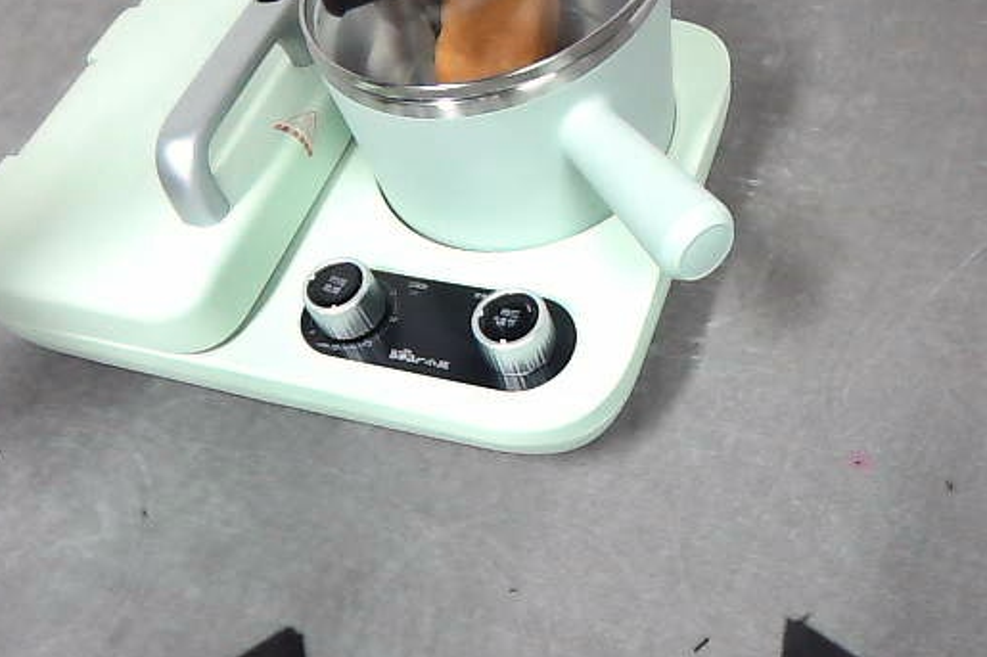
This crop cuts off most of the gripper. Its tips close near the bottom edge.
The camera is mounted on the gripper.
For the fingers to point straight at the orange-brown potato, how much horizontal and vertical travel is needed, in inches? Round it. Format: JSON Count left and down as positive. Answer: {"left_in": 1, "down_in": -4}
I need to know whether the lid at 73,244 is less than 36 in from the hand's fingertips. Format: JSON Answer: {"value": true}
image from the wrist: is it up or down to get on the chrome handle
Format: JSON Answer: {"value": "up"}
how much do we shift the wrist sideways to center the fingers on the chrome handle
(Unit: inches) Round it. Format: JSON Use signs: + is left. Answer: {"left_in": 5}
Guess how far the chrome handle is from the lens. (Unit: inches) Round it. Format: JSON Answer: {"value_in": 16}
